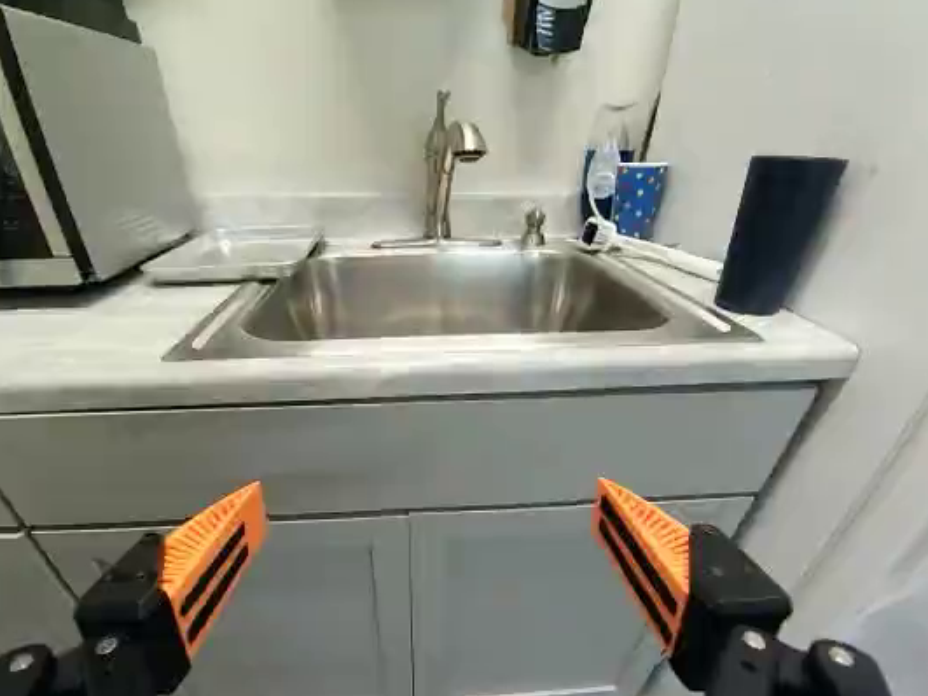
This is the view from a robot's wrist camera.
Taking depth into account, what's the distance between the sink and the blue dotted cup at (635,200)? ~38.4 cm
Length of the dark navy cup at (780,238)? ~17.0 cm
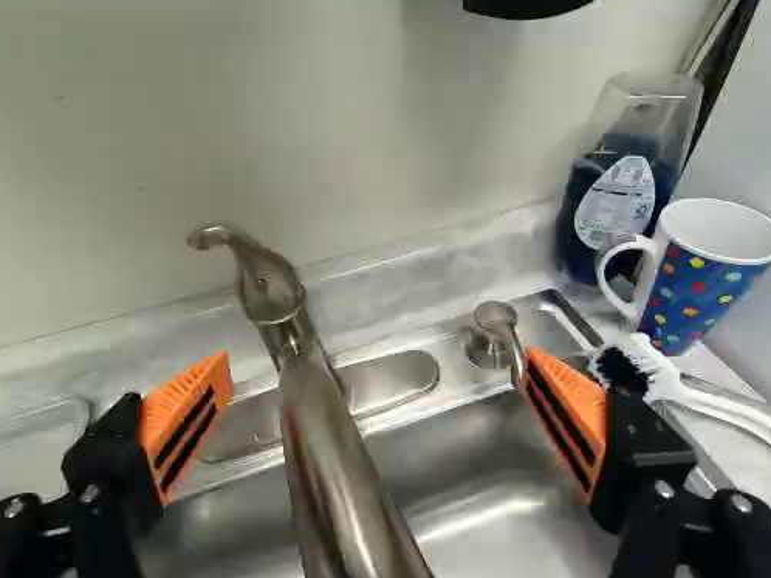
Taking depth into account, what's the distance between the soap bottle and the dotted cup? ~11.4 cm
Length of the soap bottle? ~21.6 cm
